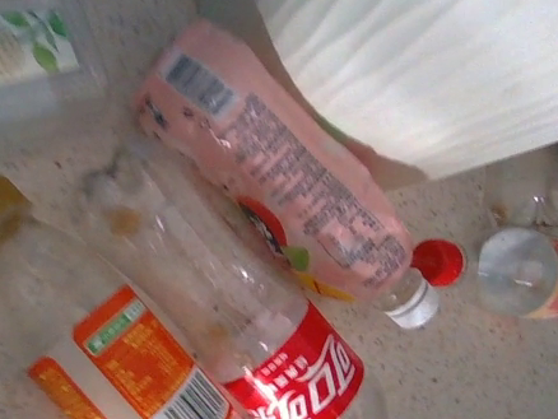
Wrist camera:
<question>Told to pick the object farther right in the photo, which should the robot choose: the orange-label bottle seen at <130, 399> or the pink bottle seen at <278, 195>?</question>
<answer>the pink bottle</answer>
<question>If you're looking at the pink bottle seen at <278, 195> in the image and want to look at the orange-label bottle seen at <130, 399> next, which way do you shift your gaze, right or left?</question>
<answer>left</answer>
